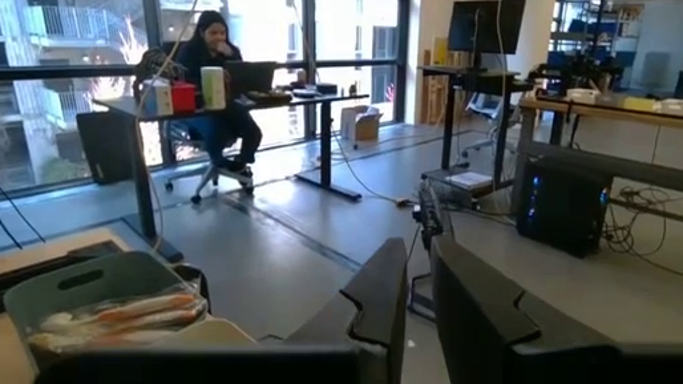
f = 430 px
Q: The surface at (x=475, y=157) to the surface at (x=11, y=120), how far? I need it in meters. Return JSON.
A: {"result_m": 3.58}
Q: The surface at (x=436, y=20) to the desk at (x=300, y=100), how far? I need it in meters. Return JSON.
A: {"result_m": 3.03}
Q: The surface at (x=140, y=186) to the surface at (x=202, y=222), how far? I need it in meters. Return JSON.
A: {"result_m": 0.54}
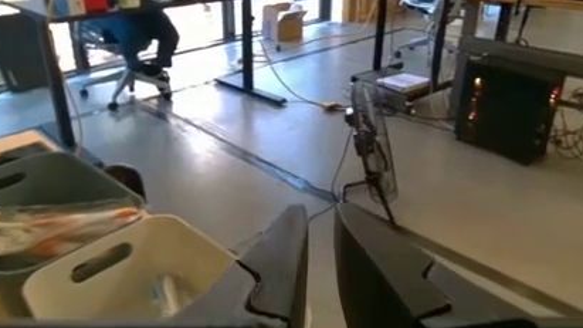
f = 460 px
Q: The surface at (x=180, y=63) to the surface at (x=203, y=196), how far? I need it in meters. Return JSON.
A: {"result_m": 2.06}
Q: The surface at (x=153, y=132) to the surface at (x=440, y=95), how far? I need it in meters. Return JSON.
A: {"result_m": 2.01}
Q: The surface at (x=6, y=267) to the surface at (x=335, y=127), how far? I need it in meters. Return JSON.
A: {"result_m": 2.53}
